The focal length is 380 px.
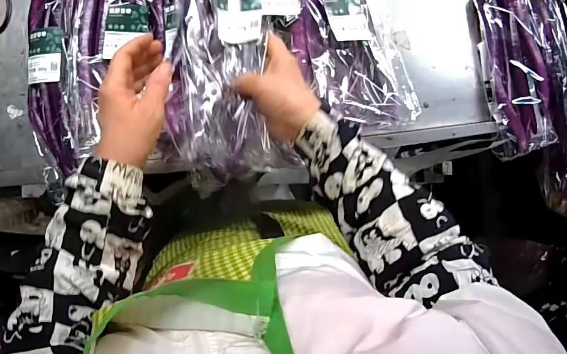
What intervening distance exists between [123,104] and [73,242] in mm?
138

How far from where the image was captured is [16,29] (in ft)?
1.499

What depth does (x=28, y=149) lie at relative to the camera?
0.467m

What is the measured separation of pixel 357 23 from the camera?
0.503m

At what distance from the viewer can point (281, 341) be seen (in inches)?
8.54

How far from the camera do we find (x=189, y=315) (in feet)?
0.768

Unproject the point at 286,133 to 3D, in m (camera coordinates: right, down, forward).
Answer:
(0.003, -0.045, 0.395)

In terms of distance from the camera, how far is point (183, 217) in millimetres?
1294

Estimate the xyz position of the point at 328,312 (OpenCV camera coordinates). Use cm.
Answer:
(3.1, 8.5, 22.8)

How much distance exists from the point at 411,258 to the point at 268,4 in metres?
0.361

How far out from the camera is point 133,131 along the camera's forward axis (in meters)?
0.315

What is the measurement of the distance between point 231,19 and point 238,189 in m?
0.938

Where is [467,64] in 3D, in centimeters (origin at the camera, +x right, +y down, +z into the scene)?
(35.1, -19.3, 61.8)

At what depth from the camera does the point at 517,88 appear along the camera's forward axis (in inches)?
23.47

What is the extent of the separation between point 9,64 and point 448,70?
0.736m

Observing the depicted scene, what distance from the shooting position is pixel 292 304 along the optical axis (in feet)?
0.780
